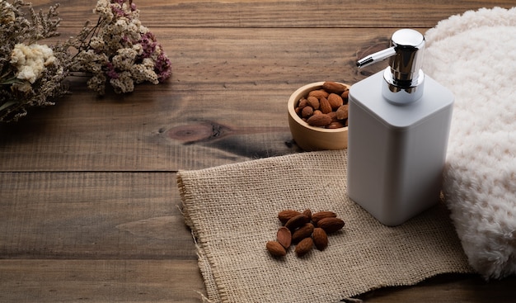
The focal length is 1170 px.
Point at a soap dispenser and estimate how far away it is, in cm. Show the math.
Location: (398, 133)
Edge pixels: (391, 225), (405, 29)
Apparent size = sqrt((405 - 391)^2 + (225 - 29)^2) = 196 px
True size: about 16.7 cm
Depth = focal length * true size / apparent size = 1170 * 16.7 / 196 = 99.7 cm
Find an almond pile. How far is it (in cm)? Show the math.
Location: (303, 231)
Edge pixels: (265, 245), (340, 219)
Apparent size = sqrt((340 - 265)^2 + (245 - 219)^2) = 79 px
True size: about 7.0 cm
Depth = focal length * true size / apparent size = 1170 * 7.0 / 79 = 103.7 cm
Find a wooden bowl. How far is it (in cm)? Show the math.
Location: (312, 132)
Edge pixels: (290, 95), (330, 149)
Apparent size = sqrt((330 - 290)^2 + (149 - 95)^2) = 67 px
True size: about 6.3 cm
Depth = focal length * true size / apparent size = 1170 * 6.3 / 67 = 110.0 cm
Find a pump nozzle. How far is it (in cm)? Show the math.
Location: (401, 66)
Edge pixels: (401, 102), (403, 29)
Apparent size = sqrt((403 - 401)^2 + (102 - 29)^2) = 73 px
True size: about 6.1 cm
Depth = focal length * true size / apparent size = 1170 * 6.1 / 73 = 97.8 cm
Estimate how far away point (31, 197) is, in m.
1.088
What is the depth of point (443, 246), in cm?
102.6
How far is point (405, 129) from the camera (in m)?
0.974
